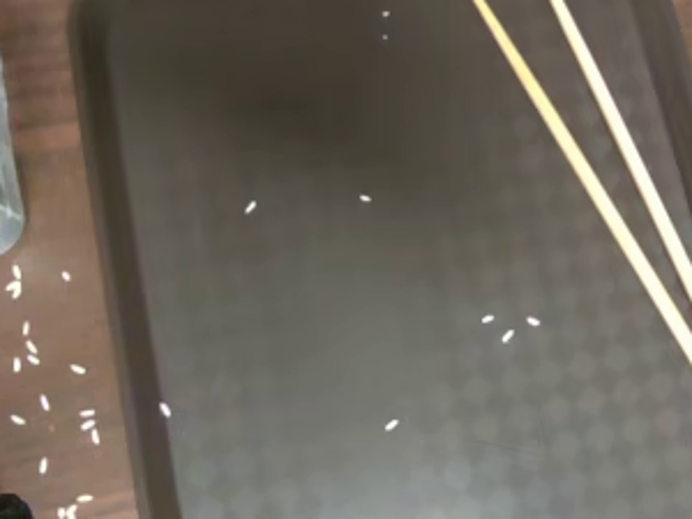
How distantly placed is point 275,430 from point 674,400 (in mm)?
192

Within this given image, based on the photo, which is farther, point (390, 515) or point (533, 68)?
point (533, 68)

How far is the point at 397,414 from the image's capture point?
0.351 meters

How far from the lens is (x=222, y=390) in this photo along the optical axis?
0.351 metres

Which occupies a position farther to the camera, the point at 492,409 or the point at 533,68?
the point at 533,68

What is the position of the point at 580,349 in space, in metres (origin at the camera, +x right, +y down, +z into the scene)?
(0.114, 0.044, 0.357)

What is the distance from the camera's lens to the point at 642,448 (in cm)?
35.0

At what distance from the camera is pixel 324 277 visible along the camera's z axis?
1.186 feet

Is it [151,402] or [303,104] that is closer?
[151,402]

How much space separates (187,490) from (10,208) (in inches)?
5.88

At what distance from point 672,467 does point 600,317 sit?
7.9 centimetres

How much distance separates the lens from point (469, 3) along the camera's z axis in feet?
1.274

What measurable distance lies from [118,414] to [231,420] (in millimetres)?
52

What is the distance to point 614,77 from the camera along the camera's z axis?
15.06 inches

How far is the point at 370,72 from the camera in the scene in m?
0.380

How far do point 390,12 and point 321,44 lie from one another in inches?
1.58

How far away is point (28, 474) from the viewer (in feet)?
1.131

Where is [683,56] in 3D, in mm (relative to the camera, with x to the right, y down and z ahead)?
(179, -108, 386)

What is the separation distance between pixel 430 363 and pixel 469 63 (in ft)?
0.506

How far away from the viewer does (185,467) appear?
0.345 meters

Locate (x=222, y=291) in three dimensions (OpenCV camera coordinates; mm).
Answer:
(-58, 15, 360)
